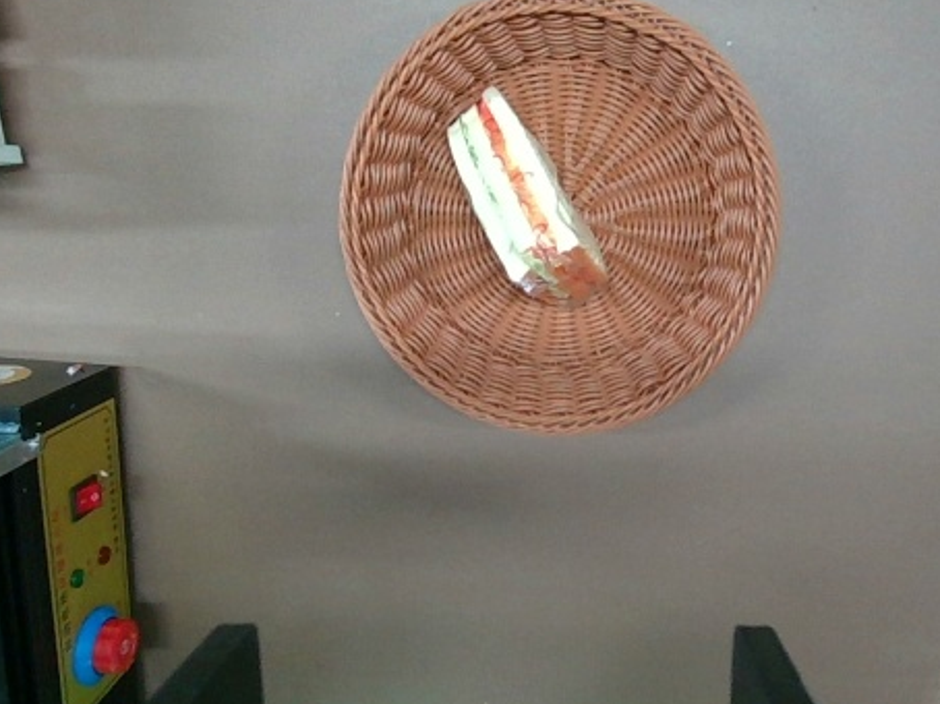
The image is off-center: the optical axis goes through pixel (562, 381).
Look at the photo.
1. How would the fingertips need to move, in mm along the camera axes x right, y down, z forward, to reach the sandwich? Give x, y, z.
(-11, -164, 321)
